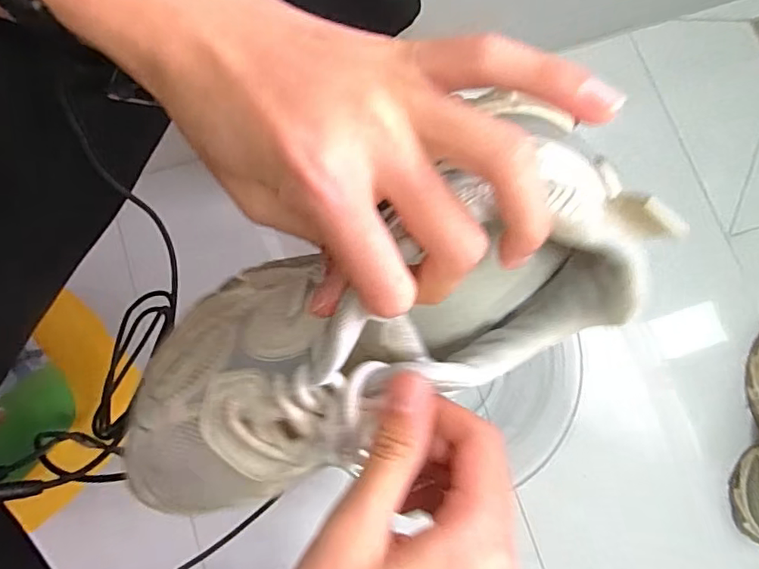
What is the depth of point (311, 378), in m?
0.184
